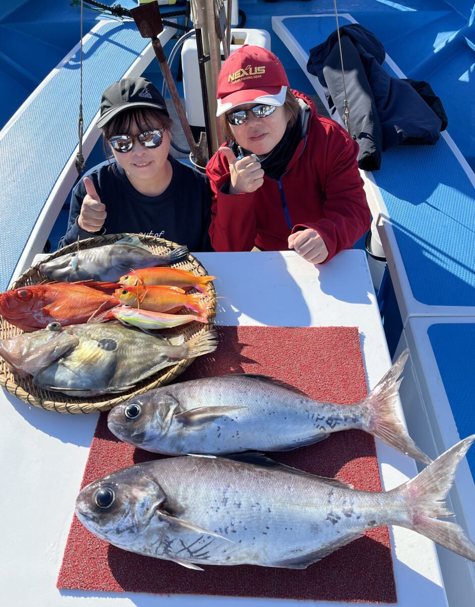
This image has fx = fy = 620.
<question>Give your best guess for how wide the red baseball cap near (250, 79) is.</question>
<answer>Best guess: 0.19m.</answer>
<question>Looking at the large silver fish near (253, 416), how wide is it?</question>
<answer>0.15m or so.</answer>
<question>how far is the large silver fish near (253, 416) from the black baseball cap near (129, 98) in real life</question>
<answer>About 0.96m apart.</answer>
<question>Work out how far the mirrored sunglasses near (142, 138) is from the red baseball cap near (250, 79).</question>
<answer>approx 0.33m</answer>
